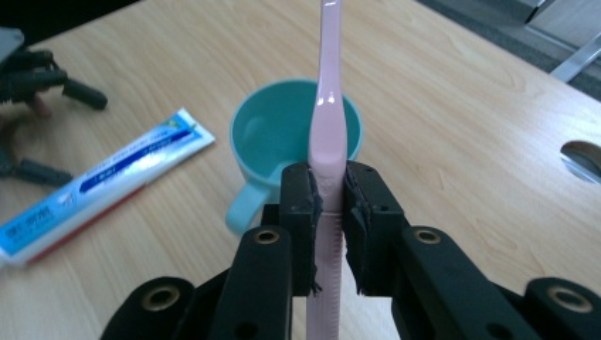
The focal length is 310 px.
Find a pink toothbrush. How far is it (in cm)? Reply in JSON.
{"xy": [326, 128], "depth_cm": 9.0}
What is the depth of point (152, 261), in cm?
25.9
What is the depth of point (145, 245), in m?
0.266
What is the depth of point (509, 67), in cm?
36.4
